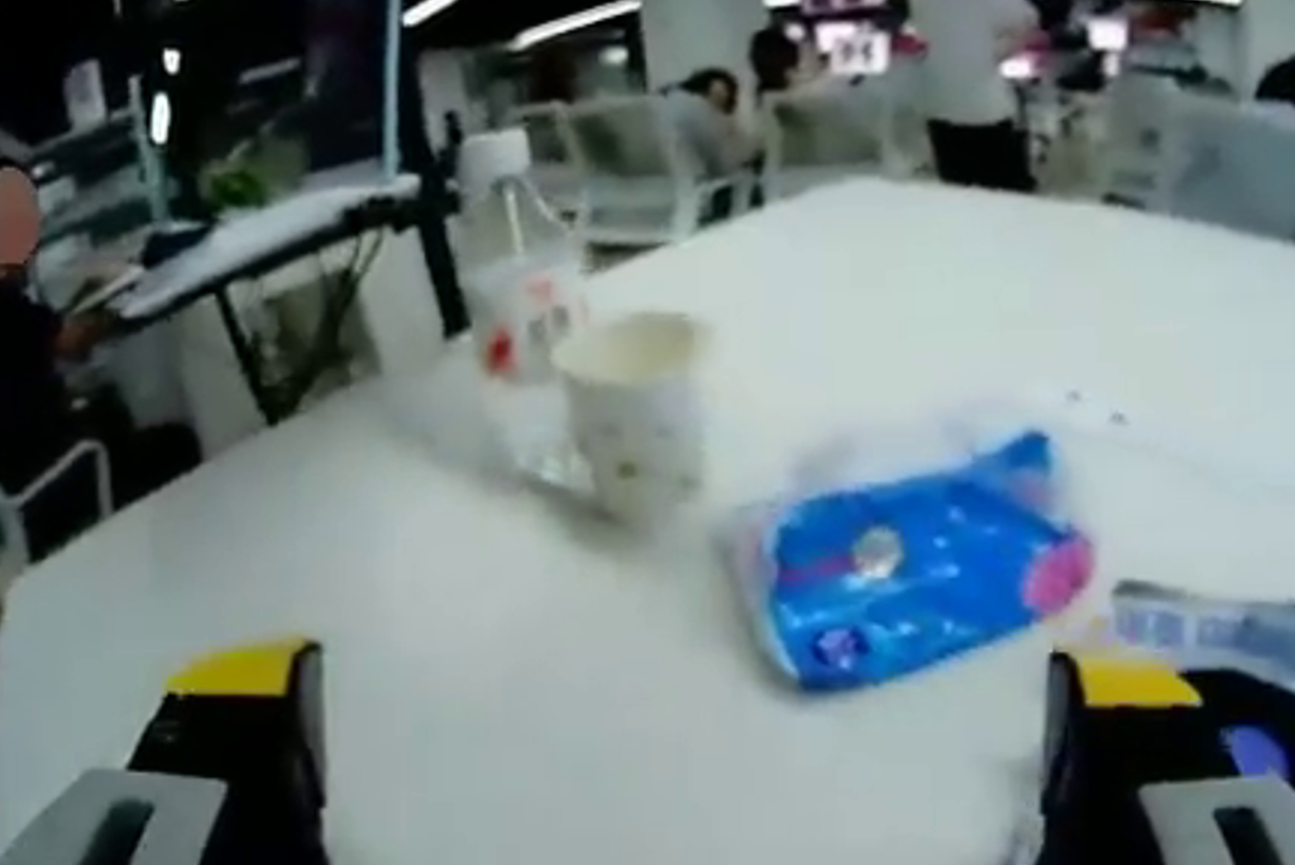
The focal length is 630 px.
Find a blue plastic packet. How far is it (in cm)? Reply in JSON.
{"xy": [889, 576], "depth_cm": 21.7}
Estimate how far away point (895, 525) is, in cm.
22.4
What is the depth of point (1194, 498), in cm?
22.4
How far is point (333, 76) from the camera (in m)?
0.538
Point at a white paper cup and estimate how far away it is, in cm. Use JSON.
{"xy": [650, 426], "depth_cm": 25.3}
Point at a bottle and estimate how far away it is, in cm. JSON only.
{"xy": [521, 267], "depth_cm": 27.8}
